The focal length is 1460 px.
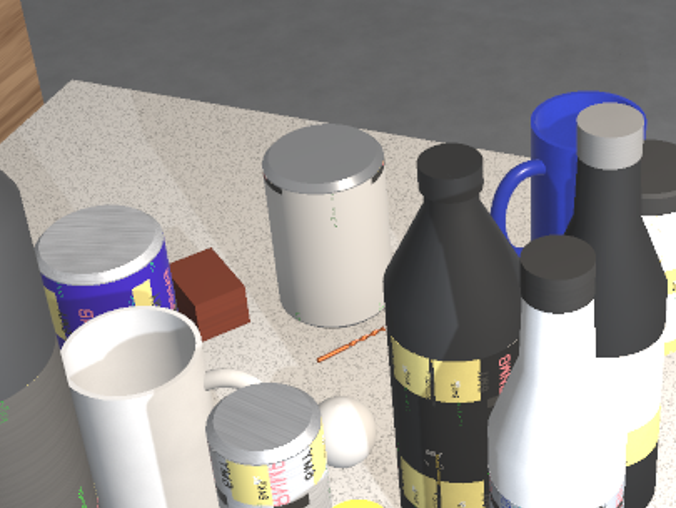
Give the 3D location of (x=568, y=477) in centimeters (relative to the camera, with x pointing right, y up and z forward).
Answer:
(9.6, -9.3, 61.3)

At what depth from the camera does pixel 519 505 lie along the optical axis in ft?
2.074

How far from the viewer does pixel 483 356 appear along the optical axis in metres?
0.684

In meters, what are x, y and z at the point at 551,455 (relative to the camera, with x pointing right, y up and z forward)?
(0.089, -0.084, 0.611)

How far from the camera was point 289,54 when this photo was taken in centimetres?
246.8

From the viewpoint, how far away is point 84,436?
0.749 meters

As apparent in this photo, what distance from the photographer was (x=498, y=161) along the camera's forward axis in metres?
1.055

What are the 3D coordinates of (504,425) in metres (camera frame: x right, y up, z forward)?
(0.071, -0.073, 0.622)

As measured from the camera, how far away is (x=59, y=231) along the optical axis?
2.744 ft

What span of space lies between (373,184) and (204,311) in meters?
0.135

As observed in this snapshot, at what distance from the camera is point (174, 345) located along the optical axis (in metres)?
0.784

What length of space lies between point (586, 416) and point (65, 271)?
32.6 cm

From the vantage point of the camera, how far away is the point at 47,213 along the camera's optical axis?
3.443 ft

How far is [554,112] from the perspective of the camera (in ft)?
3.008
